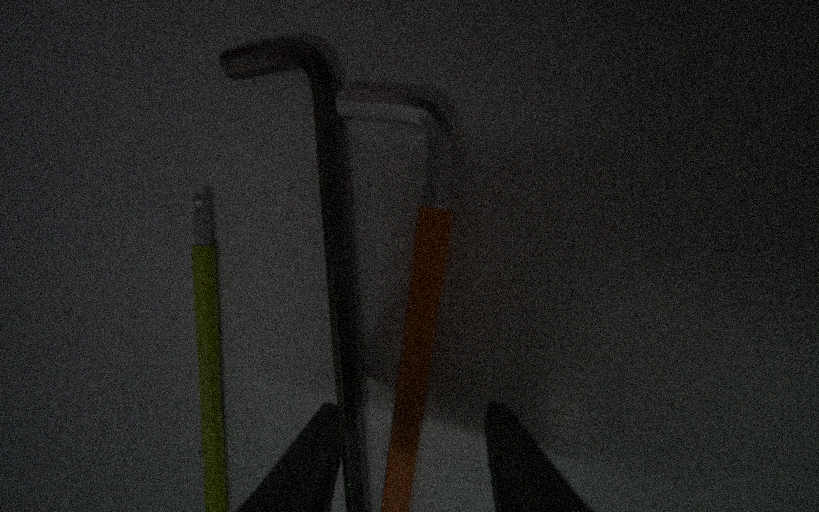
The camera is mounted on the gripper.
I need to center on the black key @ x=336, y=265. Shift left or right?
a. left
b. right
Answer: a
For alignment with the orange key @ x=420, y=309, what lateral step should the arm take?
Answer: 3 millimeters to the right
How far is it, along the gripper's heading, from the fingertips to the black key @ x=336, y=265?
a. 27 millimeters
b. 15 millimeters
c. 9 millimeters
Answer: a
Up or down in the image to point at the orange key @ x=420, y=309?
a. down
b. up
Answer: b
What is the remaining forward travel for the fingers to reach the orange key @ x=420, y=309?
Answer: 13 millimeters
